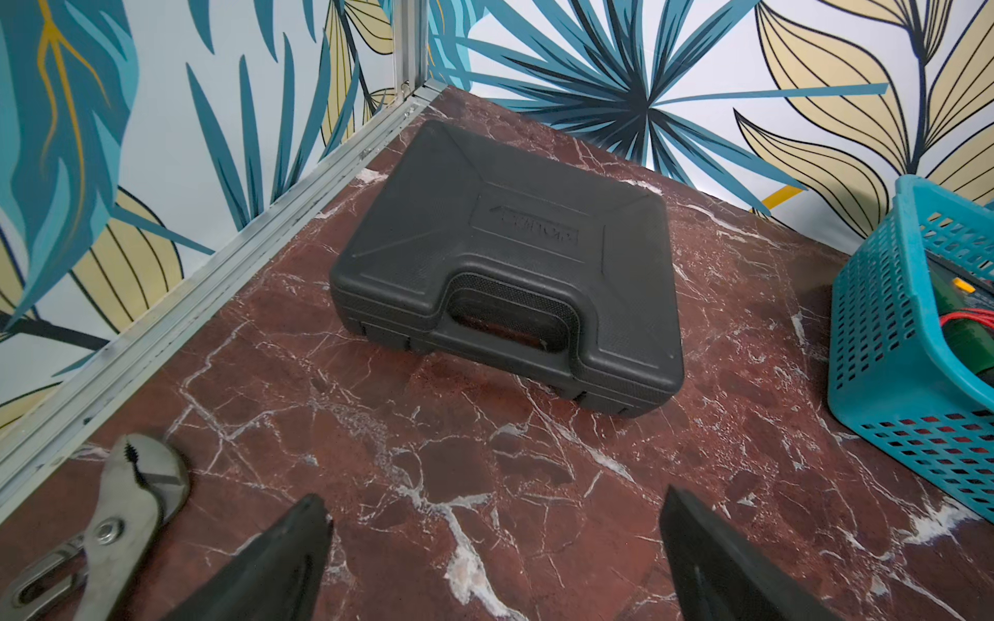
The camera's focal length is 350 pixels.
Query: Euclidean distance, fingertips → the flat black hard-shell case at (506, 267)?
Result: Approx. 6.2 inches.
